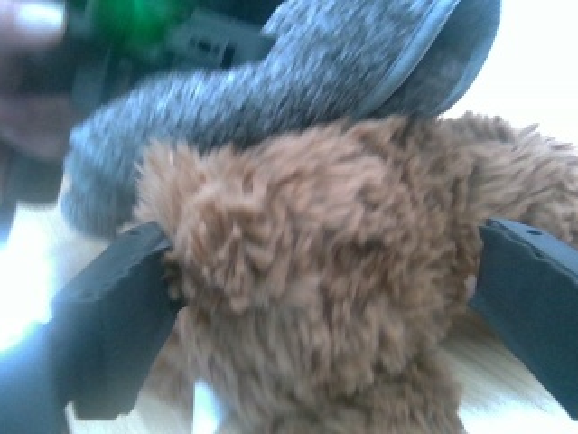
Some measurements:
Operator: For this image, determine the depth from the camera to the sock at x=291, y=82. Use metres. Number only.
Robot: 0.124
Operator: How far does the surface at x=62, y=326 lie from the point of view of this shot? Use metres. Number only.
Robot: 0.062
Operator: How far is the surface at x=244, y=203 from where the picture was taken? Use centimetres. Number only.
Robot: 7.9
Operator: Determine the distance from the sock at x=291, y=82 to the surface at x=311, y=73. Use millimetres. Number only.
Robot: 7
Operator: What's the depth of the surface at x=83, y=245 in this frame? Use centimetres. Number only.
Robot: 31.1
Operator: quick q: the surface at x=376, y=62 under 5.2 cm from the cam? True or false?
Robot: false
